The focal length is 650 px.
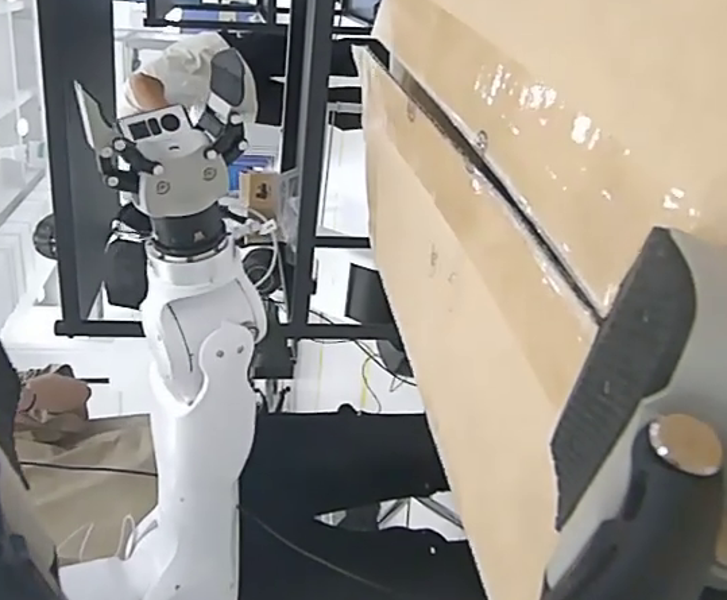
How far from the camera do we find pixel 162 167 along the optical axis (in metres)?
0.464

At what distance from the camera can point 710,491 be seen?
0.068 metres

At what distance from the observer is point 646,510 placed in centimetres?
6.7

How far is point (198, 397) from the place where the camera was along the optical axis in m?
0.573

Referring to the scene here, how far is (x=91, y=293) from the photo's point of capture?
0.901 m

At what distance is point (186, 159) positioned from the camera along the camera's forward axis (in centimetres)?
46.8
